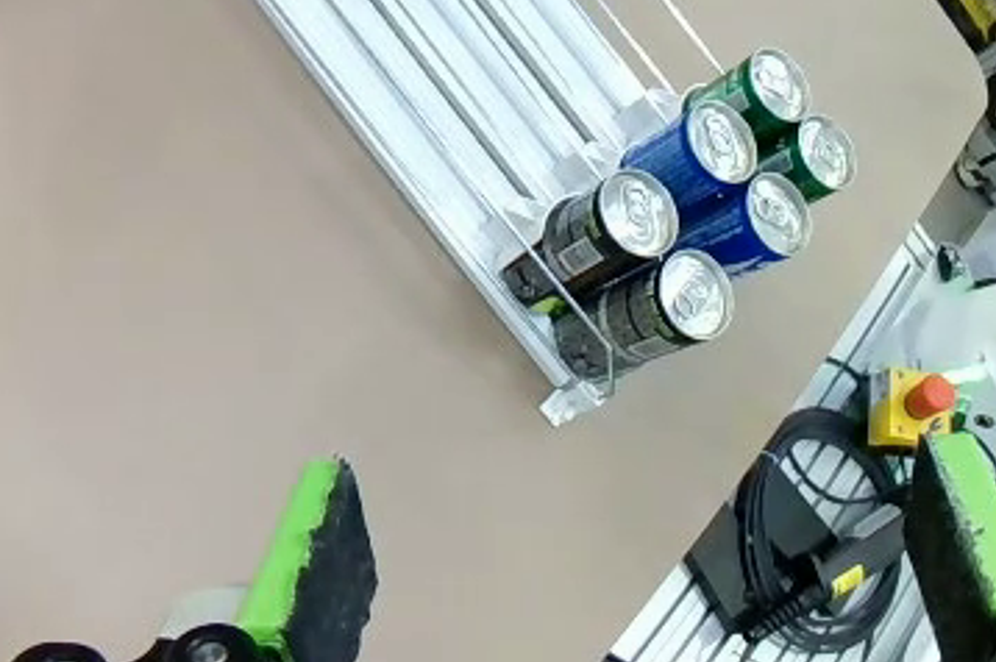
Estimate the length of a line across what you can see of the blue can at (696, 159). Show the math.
Physical size ≈ 5.1 cm
Edges: (672, 126), (725, 198)
Size in pixels = √((725 - 672)² + (198 - 126)²) = 89 px
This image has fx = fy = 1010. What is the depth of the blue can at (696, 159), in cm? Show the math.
Distance from the camera = focal length · physical size / size in pixels = 1010 · 5.1 / 89 = 57.9 cm
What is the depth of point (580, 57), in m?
0.732
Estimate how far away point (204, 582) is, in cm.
47.0
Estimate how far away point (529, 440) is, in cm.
60.5
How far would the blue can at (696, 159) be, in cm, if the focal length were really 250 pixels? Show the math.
Distance from the camera = focal length · physical size / size in pixels = 250 · 5.1 / 89 = 14.3 cm
